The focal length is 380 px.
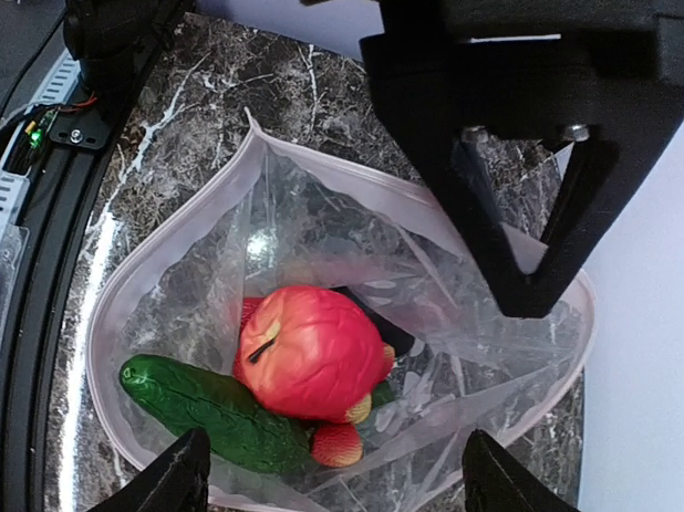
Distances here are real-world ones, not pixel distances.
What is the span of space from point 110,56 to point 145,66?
98 millimetres

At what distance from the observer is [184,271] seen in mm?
334

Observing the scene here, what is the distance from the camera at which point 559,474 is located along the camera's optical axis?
43.8cm

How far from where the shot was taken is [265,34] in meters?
0.47

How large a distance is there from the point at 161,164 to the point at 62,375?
0.23 metres

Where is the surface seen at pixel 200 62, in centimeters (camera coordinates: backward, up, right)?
(-41.3, 24.4, -17.7)

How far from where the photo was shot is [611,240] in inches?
21.44

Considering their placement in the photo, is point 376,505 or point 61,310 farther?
point 376,505

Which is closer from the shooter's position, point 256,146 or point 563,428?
point 256,146

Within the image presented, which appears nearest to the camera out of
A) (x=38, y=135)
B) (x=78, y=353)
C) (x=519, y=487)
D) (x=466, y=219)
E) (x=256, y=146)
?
(x=519, y=487)

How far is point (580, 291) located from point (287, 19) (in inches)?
22.16

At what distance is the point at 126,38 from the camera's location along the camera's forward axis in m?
0.27

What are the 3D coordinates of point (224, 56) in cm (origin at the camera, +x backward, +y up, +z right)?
(-42.9, 25.8, -15.2)

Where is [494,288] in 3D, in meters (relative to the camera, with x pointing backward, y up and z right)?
(-0.103, -0.009, 0.044)

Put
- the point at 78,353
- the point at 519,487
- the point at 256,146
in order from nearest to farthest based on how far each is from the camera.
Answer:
the point at 519,487
the point at 256,146
the point at 78,353

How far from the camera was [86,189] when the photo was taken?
0.32 metres

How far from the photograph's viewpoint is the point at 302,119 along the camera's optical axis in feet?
1.46

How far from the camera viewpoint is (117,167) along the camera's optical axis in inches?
13.19

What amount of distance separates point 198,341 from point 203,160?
18.7 centimetres

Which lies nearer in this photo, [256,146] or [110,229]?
[256,146]

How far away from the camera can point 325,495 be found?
31.5cm

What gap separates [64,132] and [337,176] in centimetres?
36.8
